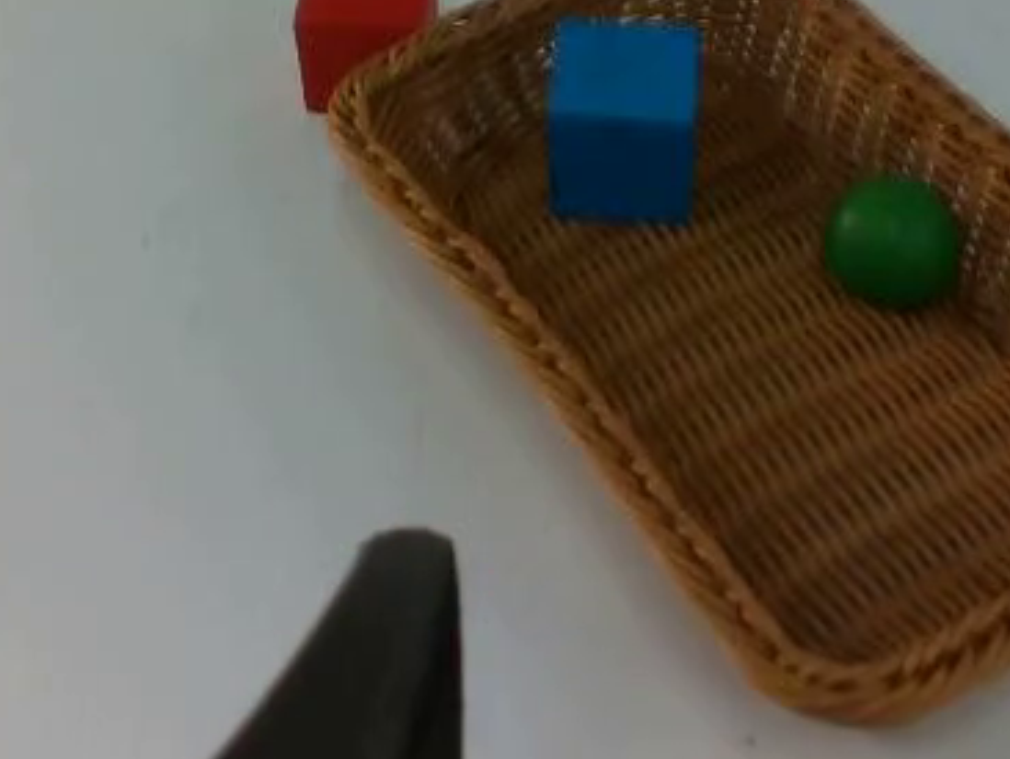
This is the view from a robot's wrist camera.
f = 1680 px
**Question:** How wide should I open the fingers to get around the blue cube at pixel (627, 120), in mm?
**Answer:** 49

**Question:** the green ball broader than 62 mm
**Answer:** nope

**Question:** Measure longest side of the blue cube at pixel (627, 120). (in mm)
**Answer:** 70

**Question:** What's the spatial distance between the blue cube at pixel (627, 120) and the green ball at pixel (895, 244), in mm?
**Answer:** 96

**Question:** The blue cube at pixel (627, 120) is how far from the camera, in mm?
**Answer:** 555

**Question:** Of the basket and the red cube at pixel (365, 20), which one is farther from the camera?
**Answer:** red cube

